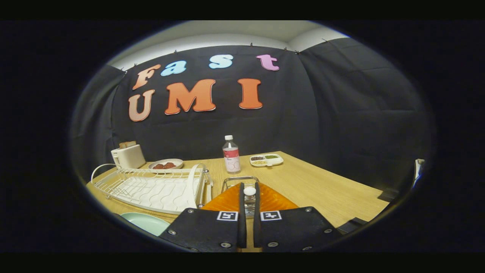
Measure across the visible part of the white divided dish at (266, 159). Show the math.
True size ≈ 16.0 cm
Opposite edges: (250, 161), (283, 159)
Apparent size = √((283 - 250)² + (161 - 159)²) = 33 px
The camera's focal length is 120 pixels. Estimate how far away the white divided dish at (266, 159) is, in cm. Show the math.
Distance = focal length × true size / apparent size = 120 × 16.0 / 33 = 58.2 cm
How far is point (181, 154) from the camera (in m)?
0.691
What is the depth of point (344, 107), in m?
0.570
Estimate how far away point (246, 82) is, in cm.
70.2
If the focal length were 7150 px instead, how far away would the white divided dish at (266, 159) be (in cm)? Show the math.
Distance = focal length × true size / apparent size = 7150 × 16.0 / 33 = 3466.7 cm
